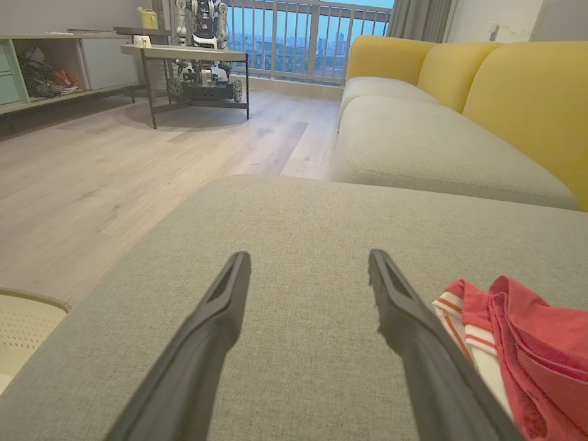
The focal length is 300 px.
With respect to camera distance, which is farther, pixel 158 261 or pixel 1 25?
pixel 1 25

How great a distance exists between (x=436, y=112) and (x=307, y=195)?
3.357ft

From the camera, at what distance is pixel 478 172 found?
68.5 cm

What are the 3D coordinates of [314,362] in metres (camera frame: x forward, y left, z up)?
(0.222, -0.015, -0.105)

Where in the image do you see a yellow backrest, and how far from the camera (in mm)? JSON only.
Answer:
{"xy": [577, 111], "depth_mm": 719}

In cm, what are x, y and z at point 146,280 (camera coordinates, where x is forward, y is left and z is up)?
(29.7, 14.3, -5.9)

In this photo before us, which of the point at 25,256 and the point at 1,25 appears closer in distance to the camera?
the point at 25,256

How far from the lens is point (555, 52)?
867 millimetres

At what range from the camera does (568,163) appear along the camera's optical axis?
0.728 m

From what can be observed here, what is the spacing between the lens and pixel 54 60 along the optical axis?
2.022m

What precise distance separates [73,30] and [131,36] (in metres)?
0.407

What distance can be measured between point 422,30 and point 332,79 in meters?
1.113

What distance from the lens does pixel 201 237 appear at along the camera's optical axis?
354 mm

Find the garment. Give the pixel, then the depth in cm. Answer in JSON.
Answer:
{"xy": [565, 362], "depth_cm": 17.4}

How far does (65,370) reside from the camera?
22.1 cm

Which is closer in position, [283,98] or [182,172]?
[182,172]

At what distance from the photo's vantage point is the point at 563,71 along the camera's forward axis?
792mm

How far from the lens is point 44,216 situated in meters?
1.073

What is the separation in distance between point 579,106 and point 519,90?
334 millimetres
